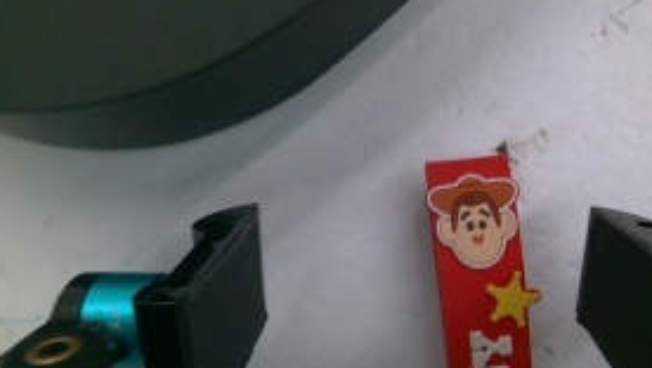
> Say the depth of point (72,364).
Looks like 0.06 m.
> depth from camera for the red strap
Its depth is about 0.09 m.
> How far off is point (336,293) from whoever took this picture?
About 0.11 m.
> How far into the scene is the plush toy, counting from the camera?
This photo doesn't show any plush toy.
